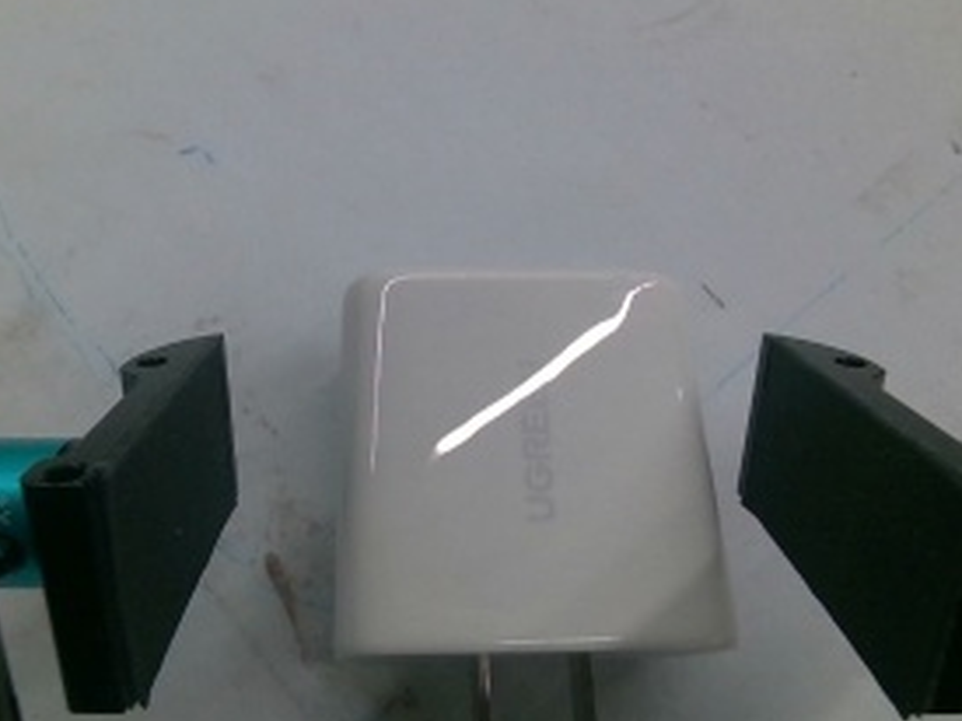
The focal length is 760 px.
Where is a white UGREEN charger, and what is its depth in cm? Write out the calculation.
Location: (529, 537)
Edge pixels: (341, 533), (718, 533)
Size in pixels = 718 - 341 = 377 px
Actual size ≈ 4.5 cm
Depth = focal length * actual size / size in pixels = 760 * 4.5 / 377 = 9.1 cm
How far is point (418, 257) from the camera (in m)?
0.133
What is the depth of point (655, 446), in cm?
9.3
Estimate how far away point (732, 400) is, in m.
0.126
